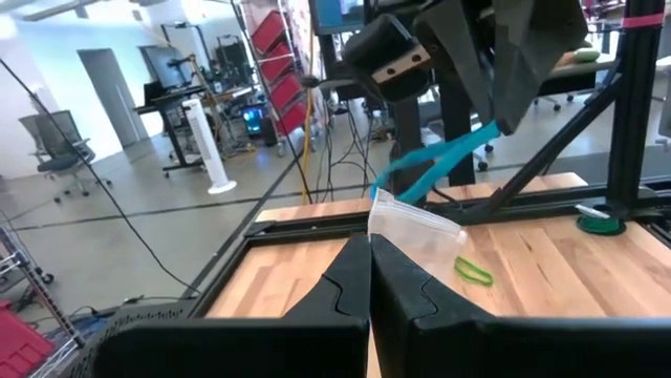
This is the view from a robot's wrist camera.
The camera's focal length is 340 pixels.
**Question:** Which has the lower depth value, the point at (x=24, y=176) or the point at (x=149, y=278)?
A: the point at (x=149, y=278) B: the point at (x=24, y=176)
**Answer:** A: the point at (x=149, y=278)

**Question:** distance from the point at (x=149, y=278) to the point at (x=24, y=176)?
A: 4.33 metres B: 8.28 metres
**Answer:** A: 4.33 metres

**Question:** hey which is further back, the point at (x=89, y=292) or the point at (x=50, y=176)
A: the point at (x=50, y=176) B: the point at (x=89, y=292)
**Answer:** A: the point at (x=50, y=176)

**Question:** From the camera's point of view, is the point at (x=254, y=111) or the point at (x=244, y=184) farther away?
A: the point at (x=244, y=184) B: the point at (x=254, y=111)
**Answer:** B: the point at (x=254, y=111)

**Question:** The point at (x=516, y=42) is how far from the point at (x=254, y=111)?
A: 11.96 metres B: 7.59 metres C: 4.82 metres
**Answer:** C: 4.82 metres

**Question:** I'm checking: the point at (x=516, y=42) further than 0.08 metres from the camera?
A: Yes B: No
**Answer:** A: Yes

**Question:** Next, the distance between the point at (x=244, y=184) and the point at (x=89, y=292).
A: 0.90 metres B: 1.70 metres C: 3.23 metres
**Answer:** B: 1.70 metres

